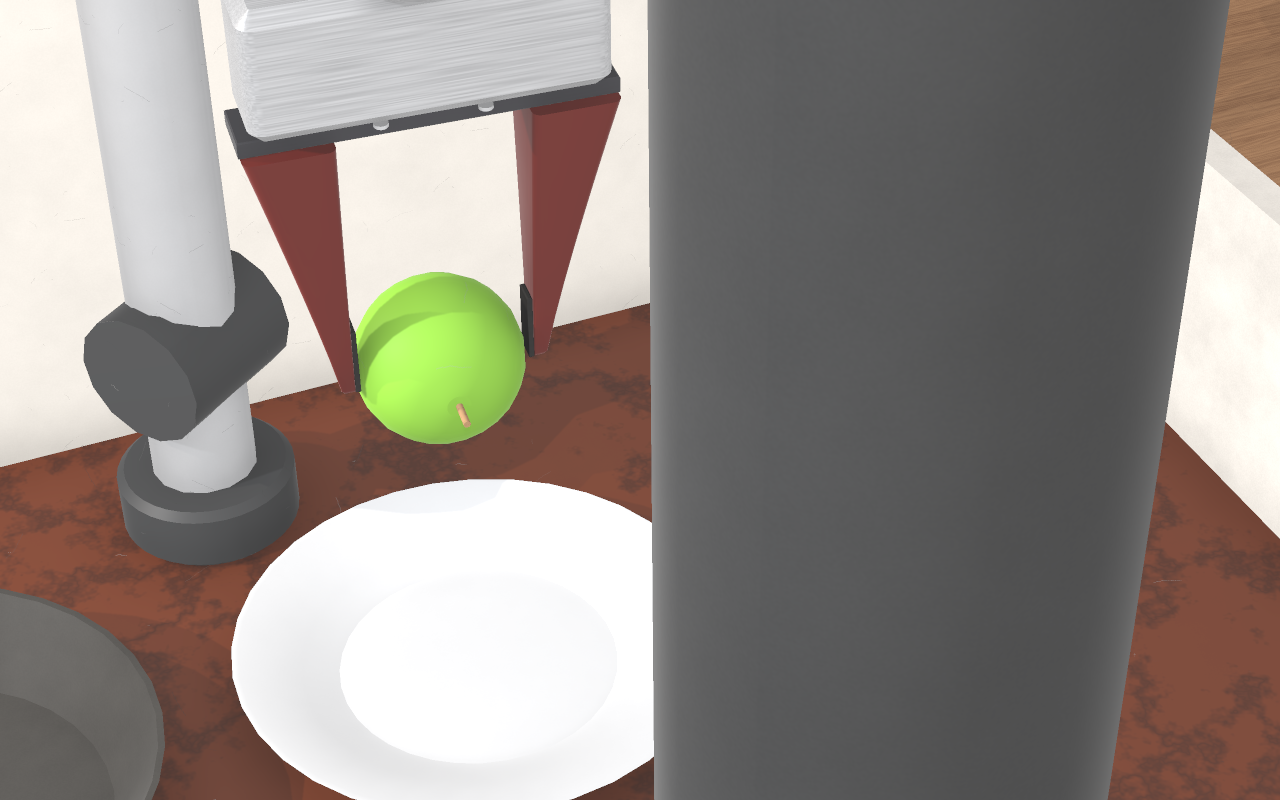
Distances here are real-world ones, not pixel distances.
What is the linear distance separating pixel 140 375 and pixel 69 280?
0.106m

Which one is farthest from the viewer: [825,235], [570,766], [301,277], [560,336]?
[560,336]

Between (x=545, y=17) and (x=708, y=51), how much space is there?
0.443 metres

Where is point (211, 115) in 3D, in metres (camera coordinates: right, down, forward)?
(-0.196, -0.130, 1.100)

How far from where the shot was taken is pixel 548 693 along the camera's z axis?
1.131 m

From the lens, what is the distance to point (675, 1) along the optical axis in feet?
1.017

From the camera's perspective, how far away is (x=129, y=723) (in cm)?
108.5

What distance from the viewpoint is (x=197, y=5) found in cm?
106.7

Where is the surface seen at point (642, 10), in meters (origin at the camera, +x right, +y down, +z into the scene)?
(0.001, -0.206, 1.272)

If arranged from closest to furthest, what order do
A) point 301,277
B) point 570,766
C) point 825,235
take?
point 825,235 → point 301,277 → point 570,766

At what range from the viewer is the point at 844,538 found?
1.105 feet

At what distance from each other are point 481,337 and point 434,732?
346 millimetres

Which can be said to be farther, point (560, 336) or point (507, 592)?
point (560, 336)

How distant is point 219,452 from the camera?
118.9 centimetres

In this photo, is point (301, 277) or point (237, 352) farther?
point (237, 352)

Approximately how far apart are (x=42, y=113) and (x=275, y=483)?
0.702 ft

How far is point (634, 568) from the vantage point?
1186 mm

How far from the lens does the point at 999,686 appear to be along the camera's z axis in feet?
1.160

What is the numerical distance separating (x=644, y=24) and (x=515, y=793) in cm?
43.3

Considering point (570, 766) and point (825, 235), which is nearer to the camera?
point (825, 235)

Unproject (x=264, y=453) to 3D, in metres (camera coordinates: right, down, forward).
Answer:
(-0.191, 0.027, 1.225)

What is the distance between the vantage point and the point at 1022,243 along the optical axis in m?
0.305

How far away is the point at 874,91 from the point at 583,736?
83.6 cm
